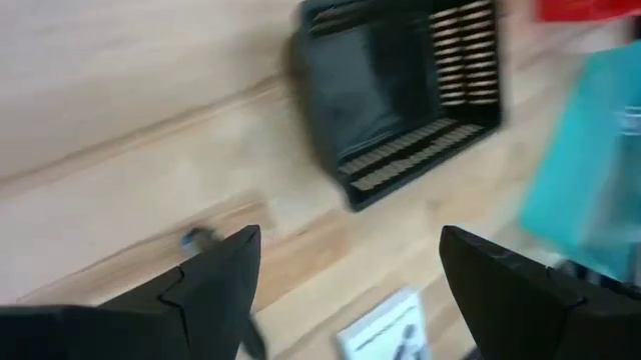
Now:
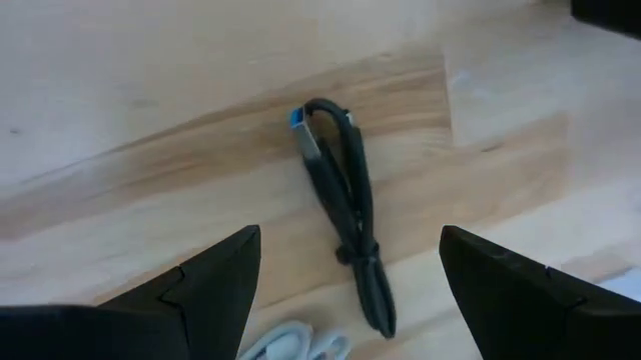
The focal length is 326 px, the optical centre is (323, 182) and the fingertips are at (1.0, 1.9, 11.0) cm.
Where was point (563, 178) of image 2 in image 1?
[347, 242]
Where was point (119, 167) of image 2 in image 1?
[82, 281]
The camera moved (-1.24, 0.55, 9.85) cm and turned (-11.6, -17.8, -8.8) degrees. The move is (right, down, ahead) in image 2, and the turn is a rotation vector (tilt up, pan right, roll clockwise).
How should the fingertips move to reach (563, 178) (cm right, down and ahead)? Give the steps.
Same point in image 1: (347, 242)
Lens distortion: small
With the camera's turn undone = (347, 242) rotated by (11.6, 17.8, 8.8) degrees = (448, 188)
Parallax in x = 448 - 563 = -115 px
Pixels from centre = 448 - 323 = 125 px
Depth = (focal length * move right - pixels from centre * move ahead) / parallax = (326 * (-1.24) - 125 * 9.85) / (-115) = (-404.24 - 1231.25) / (-115) = -1635.49 / (-115) = 14.2 cm
Right of the camera = (x - centre x) * depth / focal length = (563 - 323) * 14.2 / 326 = 10.5 cm
Down from the camera = (y - centre y) * depth / focal length = (178 - 182) * 14.2 / 326 = -0.2 cm
From the fingertips = (right, down, depth) - fingertips = (10.5, -0.2, 14.2) - (1.0, 1.9, 11.0) = (9.5, -2.1, 3.2) cm
Would the fingertips close on that exact spot? no
